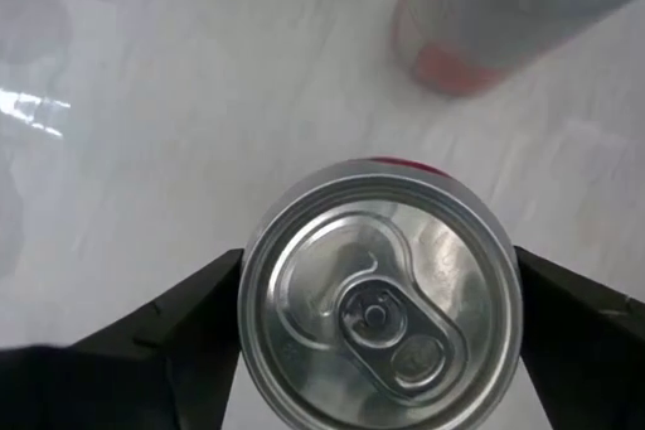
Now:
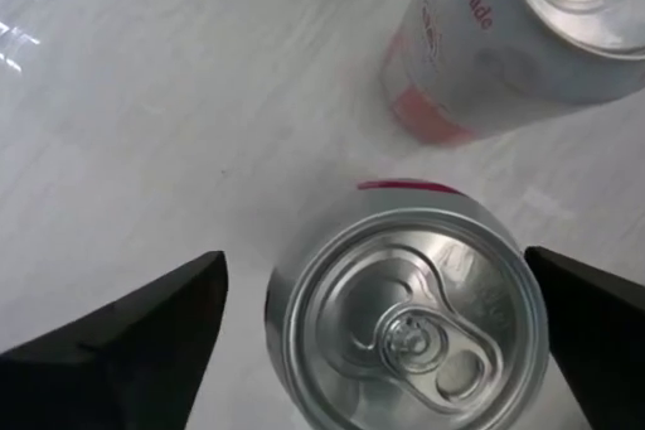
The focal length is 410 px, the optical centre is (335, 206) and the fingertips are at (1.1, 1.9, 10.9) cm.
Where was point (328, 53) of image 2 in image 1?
[335, 38]
